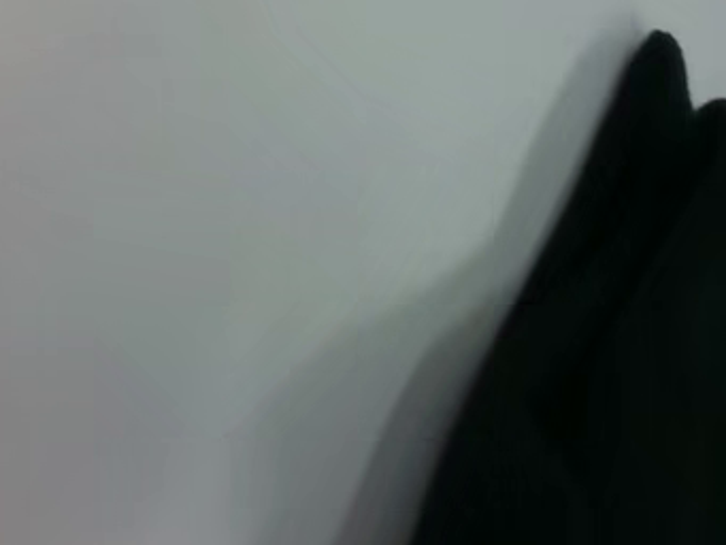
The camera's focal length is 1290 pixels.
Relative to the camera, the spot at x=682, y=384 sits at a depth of 0.237 m.
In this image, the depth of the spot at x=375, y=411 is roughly 0.211 m.
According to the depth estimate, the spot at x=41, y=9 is 0.162 m from the camera.
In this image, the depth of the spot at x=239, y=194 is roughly 0.189 m.
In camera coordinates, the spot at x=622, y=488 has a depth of 0.221 m.
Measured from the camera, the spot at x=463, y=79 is 0.240 m away.
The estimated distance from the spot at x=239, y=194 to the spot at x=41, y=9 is 0.041 m.
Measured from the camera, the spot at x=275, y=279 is 0.194 m away.
